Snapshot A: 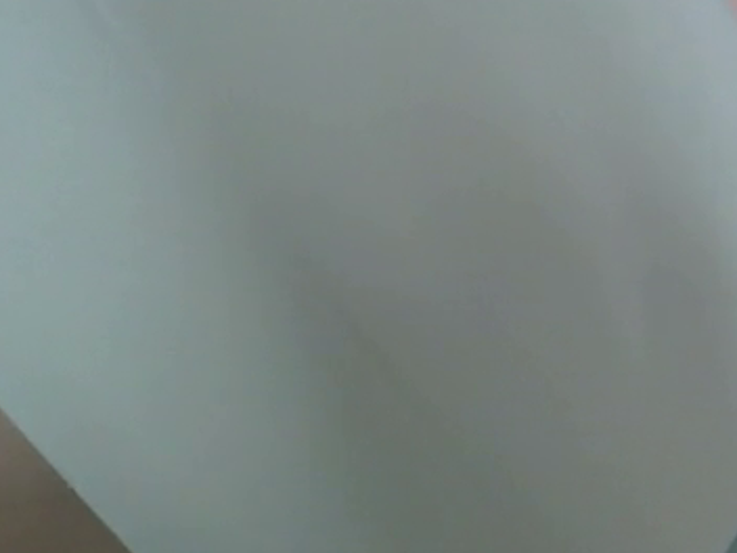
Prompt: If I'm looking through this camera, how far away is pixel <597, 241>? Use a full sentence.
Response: From the viewpoint of this photo, pixel <597, 241> is 13.2 cm away.

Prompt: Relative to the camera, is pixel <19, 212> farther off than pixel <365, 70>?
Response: No

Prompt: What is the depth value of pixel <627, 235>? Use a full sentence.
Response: The z-distance from the camera to pixel <627, 235> is 13.5 cm.

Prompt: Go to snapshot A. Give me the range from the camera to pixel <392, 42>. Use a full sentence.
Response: Measured from the camera, pixel <392, 42> is 11.8 cm away.

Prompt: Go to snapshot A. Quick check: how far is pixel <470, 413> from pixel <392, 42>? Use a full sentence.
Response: Going straight from pixel <470, 413> to pixel <392, 42> covers 5.4 cm.

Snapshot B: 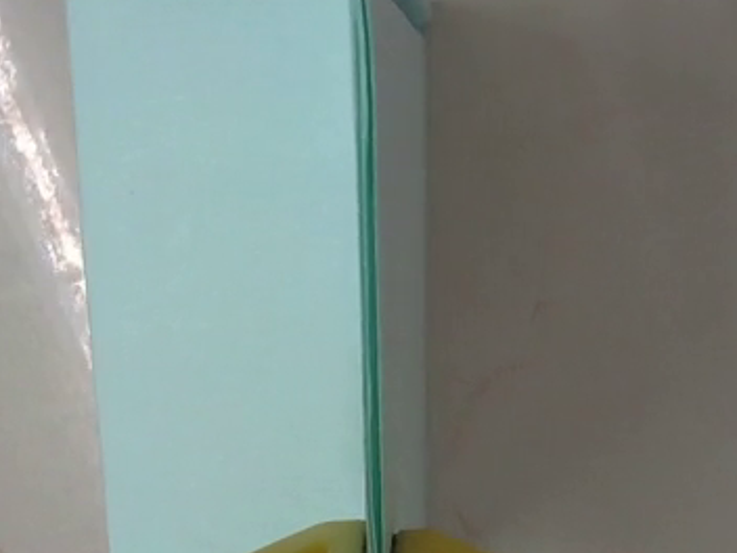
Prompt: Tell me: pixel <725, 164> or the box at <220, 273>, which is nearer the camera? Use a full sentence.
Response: Out of pixel <725, 164> and the box at <220, 273>, closest to the camera is the box at <220, 273>.

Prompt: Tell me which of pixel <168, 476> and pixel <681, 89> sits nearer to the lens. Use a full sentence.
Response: Between pixel <168, 476> and pixel <681, 89>, the one more in the foreground is pixel <168, 476>.

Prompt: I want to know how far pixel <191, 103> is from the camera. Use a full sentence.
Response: Relative to the camera, pixel <191, 103> sits at a depth of 10.6 cm.

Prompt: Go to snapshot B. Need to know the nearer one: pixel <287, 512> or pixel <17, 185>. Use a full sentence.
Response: When pixel <287, 512> and pixel <17, 185> are compared by distance to the camera, the closer is pixel <287, 512>.

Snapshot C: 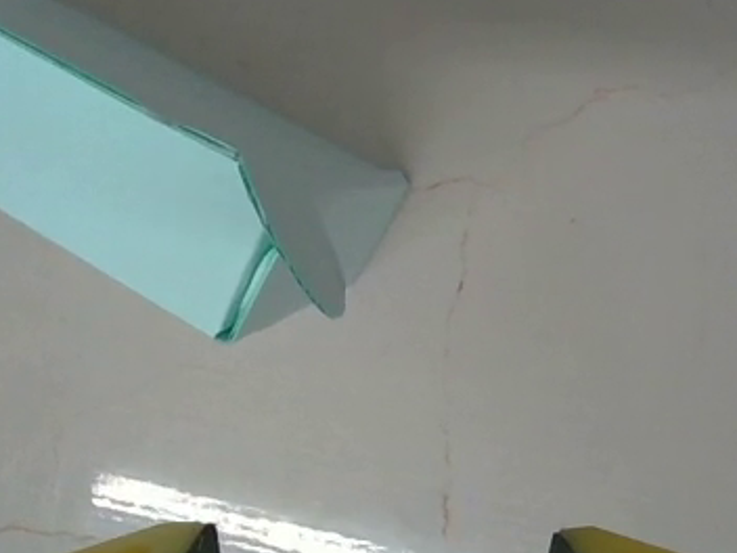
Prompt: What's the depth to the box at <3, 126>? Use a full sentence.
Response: Relative to the camera, the box at <3, 126> sits at a depth of 18.9 cm.

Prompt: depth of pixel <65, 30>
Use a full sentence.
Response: Looking through the camera, pixel <65, 30> is about 23.8 cm away.

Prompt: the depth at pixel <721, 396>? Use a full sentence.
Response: Looking through the camera, pixel <721, 396> is about 25.5 cm away.

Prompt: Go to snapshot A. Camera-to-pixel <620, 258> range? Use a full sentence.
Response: From the lens, pixel <620, 258> is about 13.4 cm away.

